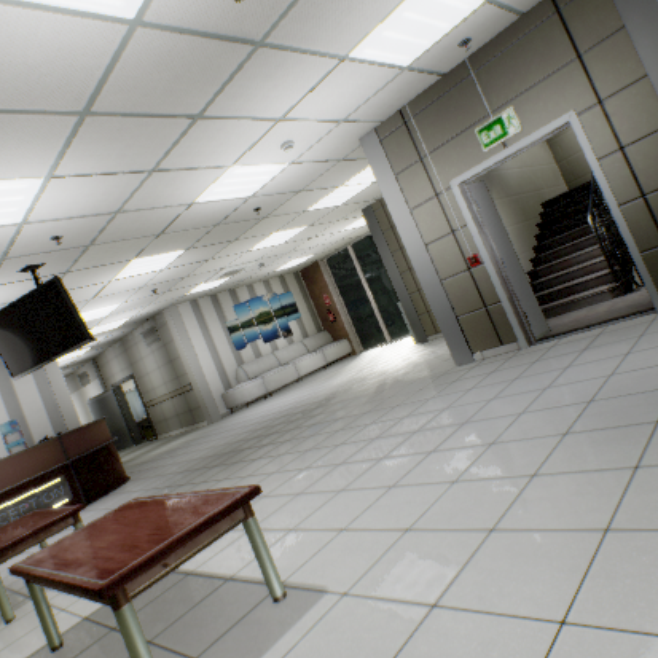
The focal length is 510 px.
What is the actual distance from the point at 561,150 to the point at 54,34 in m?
10.5

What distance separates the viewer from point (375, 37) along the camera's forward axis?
4.27 metres

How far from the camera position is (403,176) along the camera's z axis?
6.41 m

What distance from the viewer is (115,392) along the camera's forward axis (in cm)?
1739

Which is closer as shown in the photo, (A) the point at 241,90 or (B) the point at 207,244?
(A) the point at 241,90

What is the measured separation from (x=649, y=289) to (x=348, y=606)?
4.37 meters

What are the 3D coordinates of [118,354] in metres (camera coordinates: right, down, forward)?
(-6.72, 0.74, 16.54)

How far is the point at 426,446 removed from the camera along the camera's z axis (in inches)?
154

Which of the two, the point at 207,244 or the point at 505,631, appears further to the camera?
the point at 207,244

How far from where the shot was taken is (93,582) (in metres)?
2.12

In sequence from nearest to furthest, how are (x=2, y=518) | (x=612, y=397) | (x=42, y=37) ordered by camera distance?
1. (x=42, y=37)
2. (x=612, y=397)
3. (x=2, y=518)

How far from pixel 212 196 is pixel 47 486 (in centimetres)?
508

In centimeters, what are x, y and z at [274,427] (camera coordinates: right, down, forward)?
(-84, 151, 815)

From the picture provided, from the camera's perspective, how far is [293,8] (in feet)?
11.4

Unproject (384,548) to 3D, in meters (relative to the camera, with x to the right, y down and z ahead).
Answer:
(0.28, 1.07, 2.59)

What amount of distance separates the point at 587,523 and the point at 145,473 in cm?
846

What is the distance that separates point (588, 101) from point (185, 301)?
11332 mm

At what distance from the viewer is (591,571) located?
178 centimetres

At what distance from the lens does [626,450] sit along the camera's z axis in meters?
2.50

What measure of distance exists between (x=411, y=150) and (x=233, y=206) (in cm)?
273

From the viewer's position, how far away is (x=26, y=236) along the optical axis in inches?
218

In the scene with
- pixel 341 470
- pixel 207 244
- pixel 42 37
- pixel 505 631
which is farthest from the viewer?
pixel 207 244

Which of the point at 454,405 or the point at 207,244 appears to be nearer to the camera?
the point at 454,405
